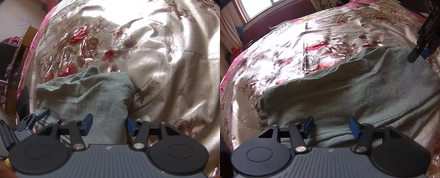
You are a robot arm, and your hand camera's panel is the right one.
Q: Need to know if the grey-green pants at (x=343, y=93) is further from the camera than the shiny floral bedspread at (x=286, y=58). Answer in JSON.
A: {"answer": false}
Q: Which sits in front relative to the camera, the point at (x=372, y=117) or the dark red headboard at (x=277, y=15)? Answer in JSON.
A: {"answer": "point at (x=372, y=117)"}
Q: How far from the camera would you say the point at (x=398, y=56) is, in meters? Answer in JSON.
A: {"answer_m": 0.19}
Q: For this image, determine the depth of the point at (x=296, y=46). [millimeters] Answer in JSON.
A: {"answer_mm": 379}
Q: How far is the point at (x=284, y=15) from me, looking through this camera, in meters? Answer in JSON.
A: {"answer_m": 1.35}
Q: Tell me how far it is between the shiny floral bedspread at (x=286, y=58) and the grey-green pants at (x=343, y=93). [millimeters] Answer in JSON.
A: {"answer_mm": 282}
